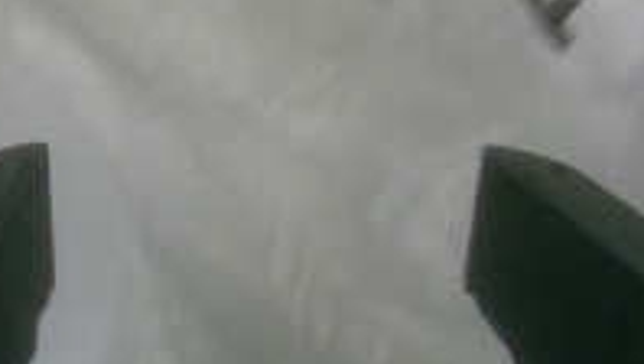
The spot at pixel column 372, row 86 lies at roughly 20.5 cm from the camera.
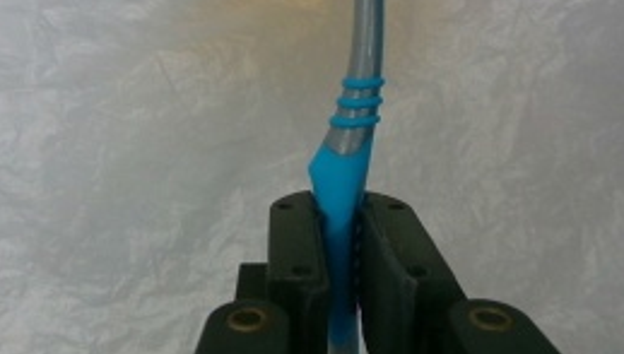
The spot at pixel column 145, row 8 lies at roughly 19.3 cm from the camera.
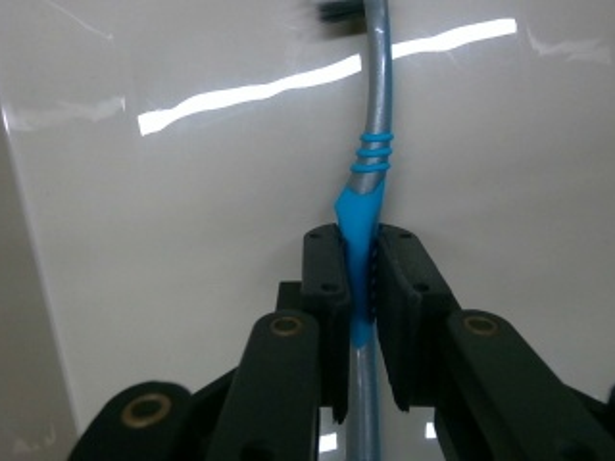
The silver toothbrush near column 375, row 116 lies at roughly 8.8 cm from the camera.
